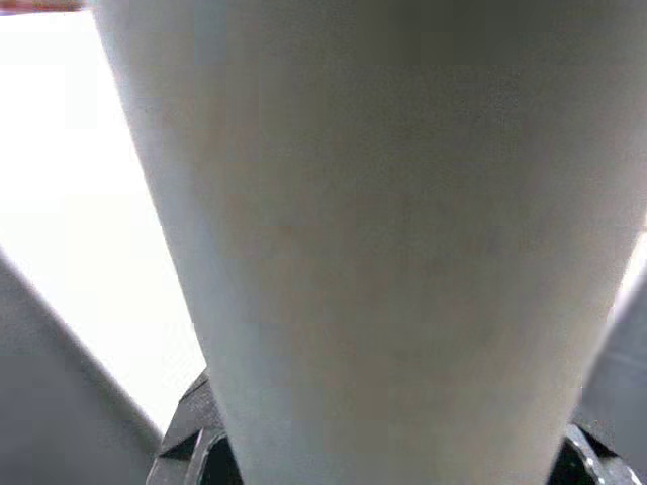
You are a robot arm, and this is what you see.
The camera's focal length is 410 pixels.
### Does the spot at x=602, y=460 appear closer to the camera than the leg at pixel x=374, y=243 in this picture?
no

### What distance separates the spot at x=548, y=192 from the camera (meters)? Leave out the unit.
0.040

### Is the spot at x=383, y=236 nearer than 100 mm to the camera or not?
yes

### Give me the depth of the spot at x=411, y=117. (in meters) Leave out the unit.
0.037

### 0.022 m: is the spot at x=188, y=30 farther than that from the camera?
yes

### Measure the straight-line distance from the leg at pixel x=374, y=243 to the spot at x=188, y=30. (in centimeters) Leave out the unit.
2.6

